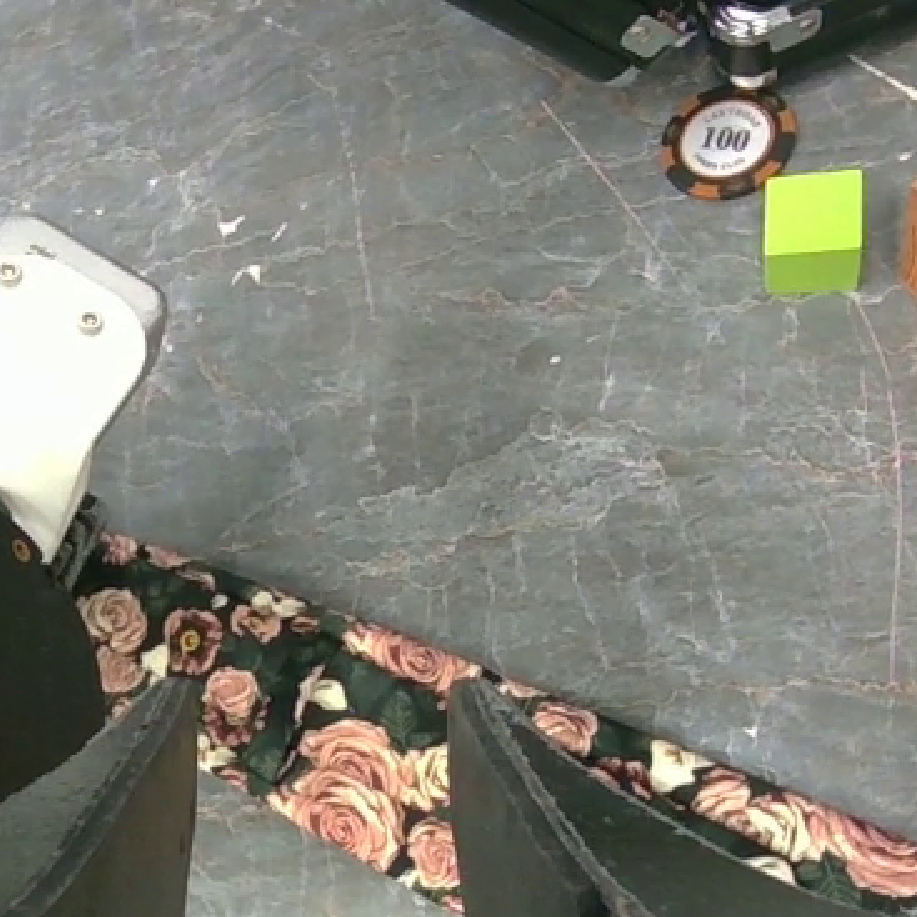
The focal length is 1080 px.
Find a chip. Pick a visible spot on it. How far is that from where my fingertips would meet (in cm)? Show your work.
Where the fingertips would meet: at (320, 700), depth ≈ 15.0 cm
Chip: at (730, 136), depth ≈ 33.4 cm
Forward = object depth − fingertip depth = 33.4 − 15.0 = 18.4 cm
Right of the fingertips ≈ 12.6 cm
Down from the fingertips ≈ -15.4 cm
Total distance = √(forward² + right² + down²) = √(18.4² + 12.6² + (-15.4)²) = 27.1 cm
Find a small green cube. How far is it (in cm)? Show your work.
Pixel: (810, 201)
Edge pixels: (813, 173), (813, 293)
Apparent size = 293 − 173 = 120 px
Physical size ≈ 3.3 cm
Depth = focal length × physical size / apparent size = 1080 × 3.3 / 120 = 29.7 cm
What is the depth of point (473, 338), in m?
0.35
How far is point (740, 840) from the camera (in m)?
0.28
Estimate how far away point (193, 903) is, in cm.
34.5
